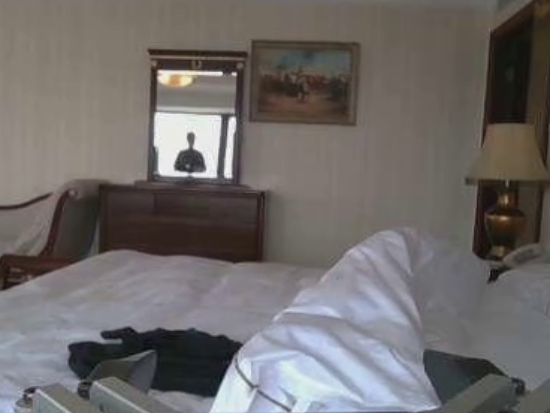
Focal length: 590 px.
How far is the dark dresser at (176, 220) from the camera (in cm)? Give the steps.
True span ≈ 112.4 cm
Endpoints: (101, 216), (262, 225)
Span in pixels = sqrt((262 - 101)^2 + (225 - 216)^2) = 161 px
Distance from the camera = focal length * true span / span in pixels = 590 * 112.4 / 161 = 411.9 cm
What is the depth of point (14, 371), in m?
1.10
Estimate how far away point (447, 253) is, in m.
1.60
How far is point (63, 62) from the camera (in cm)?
449.6
